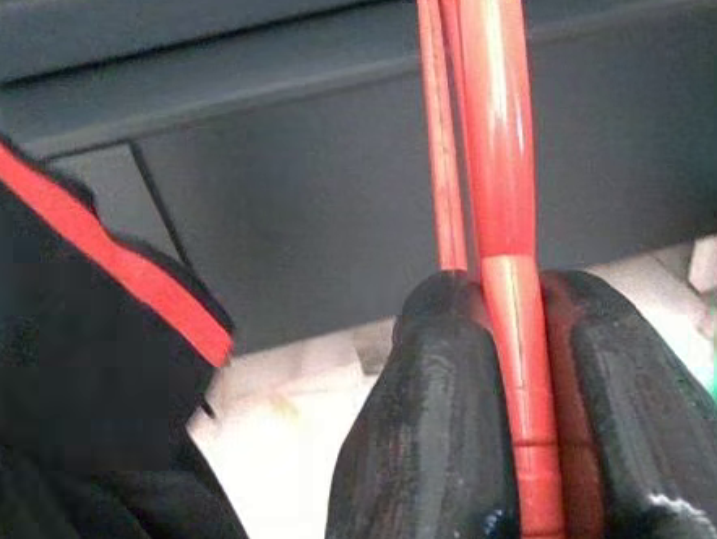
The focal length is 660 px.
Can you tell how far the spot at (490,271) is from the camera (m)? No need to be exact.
0.08 m
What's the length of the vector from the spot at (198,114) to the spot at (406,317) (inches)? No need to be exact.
23 in
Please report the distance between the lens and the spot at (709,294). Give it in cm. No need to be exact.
109 cm
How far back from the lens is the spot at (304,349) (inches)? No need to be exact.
46 in
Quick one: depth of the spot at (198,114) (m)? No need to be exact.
0.63 m
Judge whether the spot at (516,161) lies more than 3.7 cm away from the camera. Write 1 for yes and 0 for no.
1
